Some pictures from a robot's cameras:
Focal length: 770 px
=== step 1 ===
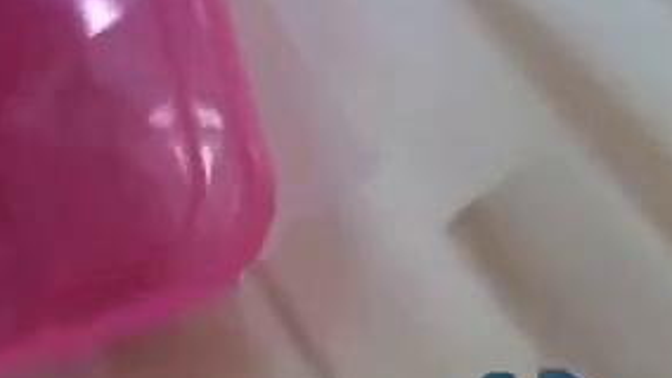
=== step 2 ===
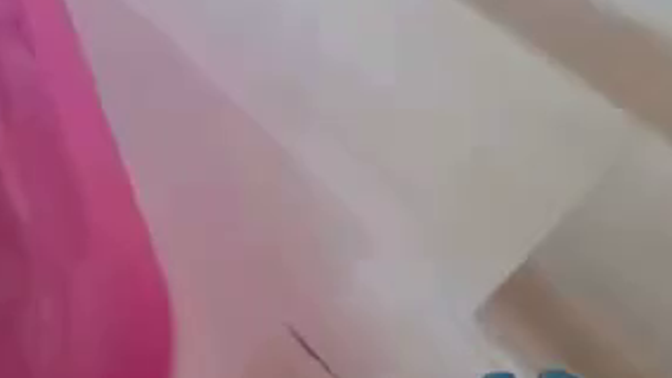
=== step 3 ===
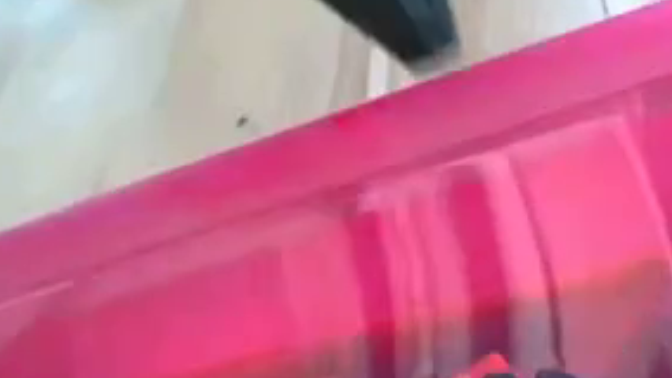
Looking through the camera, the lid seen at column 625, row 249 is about 13.5cm away.
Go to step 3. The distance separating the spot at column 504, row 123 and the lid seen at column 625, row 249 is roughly 3.3cm.
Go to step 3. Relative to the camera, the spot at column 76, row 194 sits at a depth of 29.7cm.
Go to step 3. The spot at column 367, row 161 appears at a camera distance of 15.7cm.
